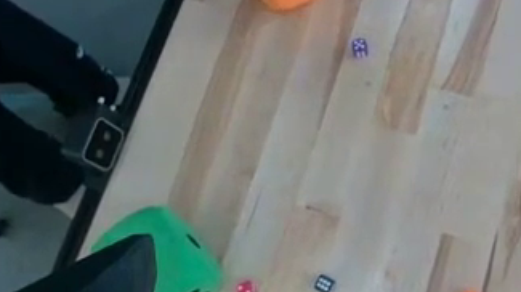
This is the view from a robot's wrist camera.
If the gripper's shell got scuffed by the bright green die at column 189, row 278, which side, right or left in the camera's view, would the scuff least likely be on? right
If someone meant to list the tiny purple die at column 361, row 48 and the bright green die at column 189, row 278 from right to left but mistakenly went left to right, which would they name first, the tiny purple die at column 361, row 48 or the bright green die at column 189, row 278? the bright green die
